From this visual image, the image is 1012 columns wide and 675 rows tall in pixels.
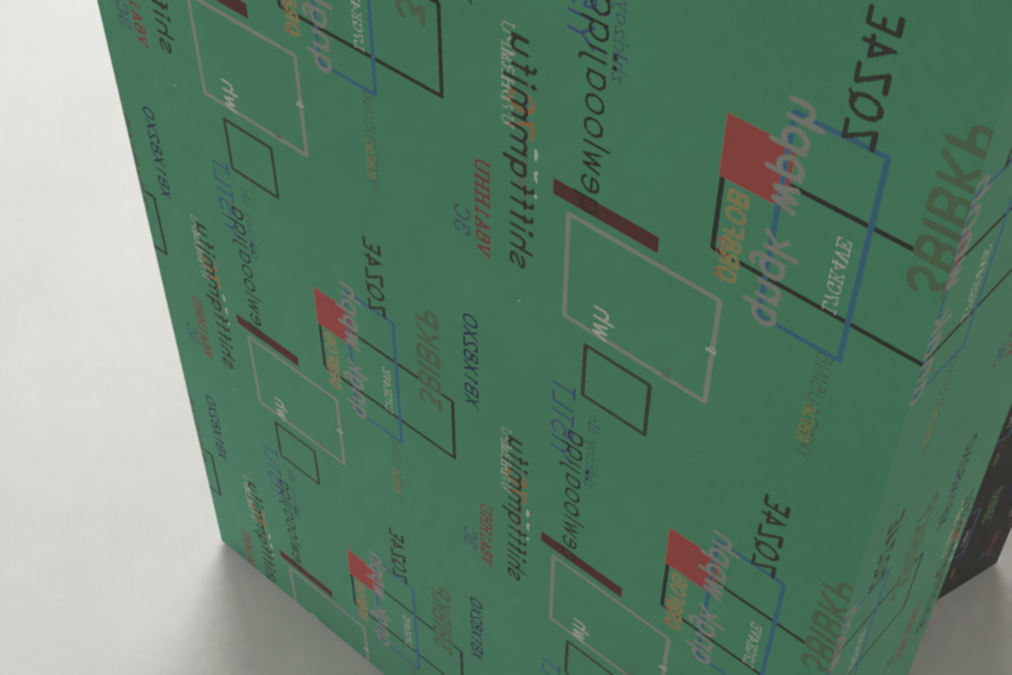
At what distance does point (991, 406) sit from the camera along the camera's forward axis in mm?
258

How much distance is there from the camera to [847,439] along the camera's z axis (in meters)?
0.224

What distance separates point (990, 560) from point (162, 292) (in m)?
0.292

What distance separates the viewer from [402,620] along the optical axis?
15.21 inches

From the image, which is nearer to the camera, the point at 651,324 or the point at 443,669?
the point at 651,324

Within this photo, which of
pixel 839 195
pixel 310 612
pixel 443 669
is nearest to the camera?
pixel 839 195

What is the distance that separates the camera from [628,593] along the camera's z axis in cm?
29.7

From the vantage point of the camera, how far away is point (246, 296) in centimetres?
34.1

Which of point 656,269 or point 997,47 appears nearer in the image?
point 997,47

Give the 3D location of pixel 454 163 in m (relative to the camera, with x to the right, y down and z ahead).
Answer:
(-0.009, -0.030, 0.254)

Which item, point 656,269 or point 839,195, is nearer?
point 839,195

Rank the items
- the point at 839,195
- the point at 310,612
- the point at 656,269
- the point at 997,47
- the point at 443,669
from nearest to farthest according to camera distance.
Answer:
the point at 997,47, the point at 839,195, the point at 656,269, the point at 443,669, the point at 310,612

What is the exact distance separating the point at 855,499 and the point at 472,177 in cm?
8.3

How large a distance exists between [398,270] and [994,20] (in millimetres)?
145

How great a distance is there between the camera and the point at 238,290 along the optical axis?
0.342 metres

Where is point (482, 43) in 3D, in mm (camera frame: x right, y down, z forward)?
(-4, -46, 231)

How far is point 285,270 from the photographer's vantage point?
320mm

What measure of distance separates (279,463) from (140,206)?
207 millimetres

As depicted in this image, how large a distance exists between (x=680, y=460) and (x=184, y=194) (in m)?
0.139

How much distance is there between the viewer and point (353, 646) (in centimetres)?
42.2

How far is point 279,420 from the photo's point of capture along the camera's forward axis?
368 mm

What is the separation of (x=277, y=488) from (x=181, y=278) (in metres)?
0.067

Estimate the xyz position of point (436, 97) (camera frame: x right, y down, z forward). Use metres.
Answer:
(-0.012, -0.040, 0.247)
